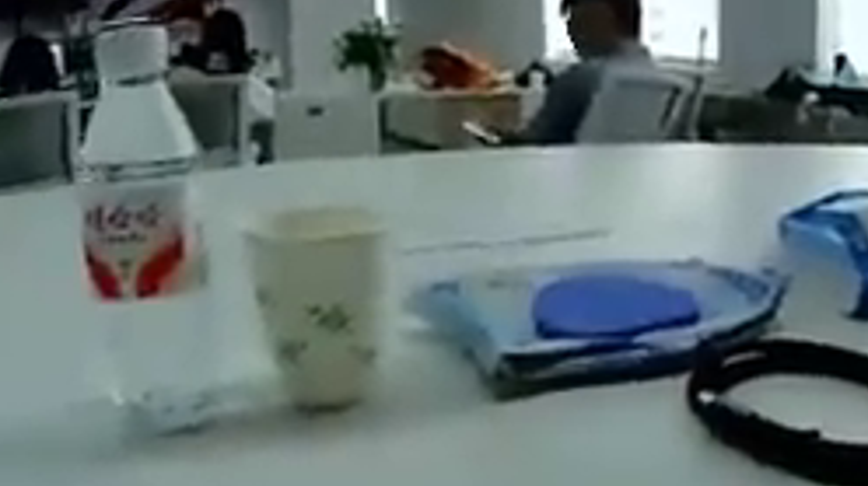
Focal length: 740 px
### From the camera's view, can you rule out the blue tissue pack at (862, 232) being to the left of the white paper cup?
Yes

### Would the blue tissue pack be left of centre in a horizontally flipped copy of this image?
Yes

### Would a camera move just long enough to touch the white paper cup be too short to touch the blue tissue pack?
Yes

